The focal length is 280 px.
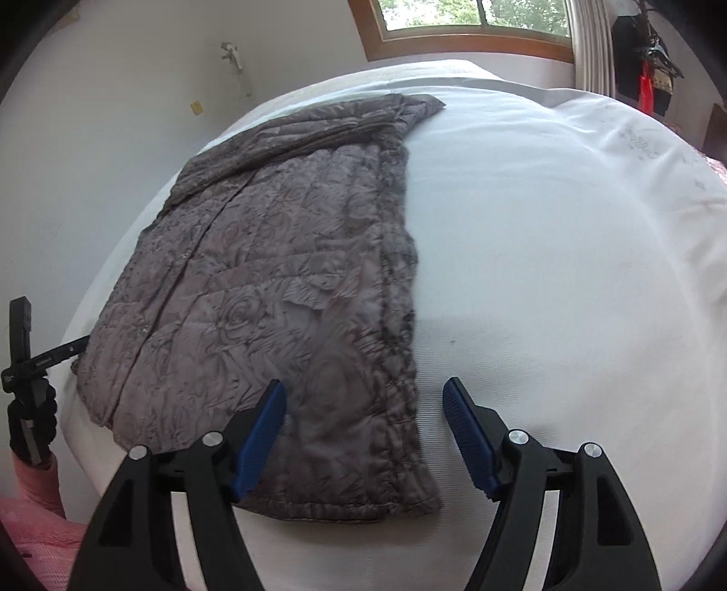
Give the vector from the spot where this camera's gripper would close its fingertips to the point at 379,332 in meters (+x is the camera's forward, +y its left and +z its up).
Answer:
(0.001, -0.007, 0.026)

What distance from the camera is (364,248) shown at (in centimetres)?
16.5

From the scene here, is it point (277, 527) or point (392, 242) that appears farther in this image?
point (392, 242)

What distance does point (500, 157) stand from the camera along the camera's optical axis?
0.733 ft

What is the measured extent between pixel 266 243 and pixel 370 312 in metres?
0.115

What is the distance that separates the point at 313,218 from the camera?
8.11 inches

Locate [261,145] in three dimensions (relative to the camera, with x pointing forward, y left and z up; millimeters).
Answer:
(342, 150, 245)

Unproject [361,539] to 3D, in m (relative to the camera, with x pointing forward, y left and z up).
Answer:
(0.095, 0.001, -0.104)

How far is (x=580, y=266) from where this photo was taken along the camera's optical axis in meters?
0.141

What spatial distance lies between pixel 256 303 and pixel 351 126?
0.851 feet

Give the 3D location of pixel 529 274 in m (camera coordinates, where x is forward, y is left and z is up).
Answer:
(0.149, -0.103, 0.022)

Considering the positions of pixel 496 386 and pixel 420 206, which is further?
pixel 420 206

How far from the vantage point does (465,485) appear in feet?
0.324

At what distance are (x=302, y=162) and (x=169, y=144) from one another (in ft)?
5.114

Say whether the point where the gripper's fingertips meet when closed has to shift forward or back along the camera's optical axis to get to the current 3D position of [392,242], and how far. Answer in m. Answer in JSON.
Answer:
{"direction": "forward", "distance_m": 0.035}

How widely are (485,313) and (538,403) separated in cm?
5.8

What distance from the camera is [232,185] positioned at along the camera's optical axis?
32.0cm

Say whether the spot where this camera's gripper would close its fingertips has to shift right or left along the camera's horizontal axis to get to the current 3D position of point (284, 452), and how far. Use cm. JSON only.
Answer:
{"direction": "left", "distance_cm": 3.7}

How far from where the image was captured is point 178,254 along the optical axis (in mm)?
254

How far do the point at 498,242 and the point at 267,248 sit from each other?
166 mm

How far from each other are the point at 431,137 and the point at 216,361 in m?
0.309

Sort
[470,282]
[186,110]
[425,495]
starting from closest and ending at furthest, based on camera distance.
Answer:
[425,495]
[470,282]
[186,110]

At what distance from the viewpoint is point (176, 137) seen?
1141 mm

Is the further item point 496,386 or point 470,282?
point 470,282

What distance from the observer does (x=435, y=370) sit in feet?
0.442

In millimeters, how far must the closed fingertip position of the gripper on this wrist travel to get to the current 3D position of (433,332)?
48

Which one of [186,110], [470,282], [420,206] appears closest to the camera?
[470,282]
